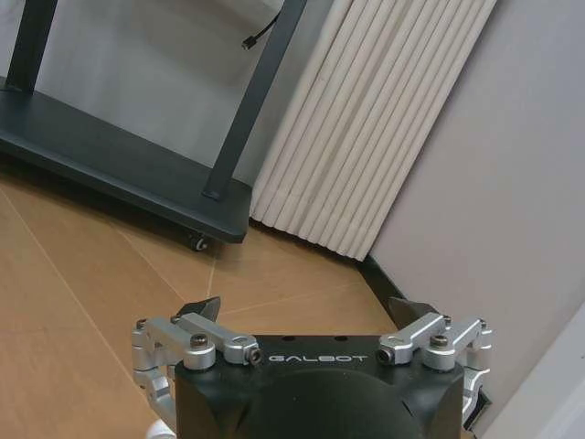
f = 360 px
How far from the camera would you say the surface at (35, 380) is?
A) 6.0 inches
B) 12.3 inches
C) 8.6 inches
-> B
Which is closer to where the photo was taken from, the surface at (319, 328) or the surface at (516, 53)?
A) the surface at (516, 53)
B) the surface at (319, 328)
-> B
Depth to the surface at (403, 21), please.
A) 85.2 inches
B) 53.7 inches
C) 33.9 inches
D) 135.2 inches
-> C
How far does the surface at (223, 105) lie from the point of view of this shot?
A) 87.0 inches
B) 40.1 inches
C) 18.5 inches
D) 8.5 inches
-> B
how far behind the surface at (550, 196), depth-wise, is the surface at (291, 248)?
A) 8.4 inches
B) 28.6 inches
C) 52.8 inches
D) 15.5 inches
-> D
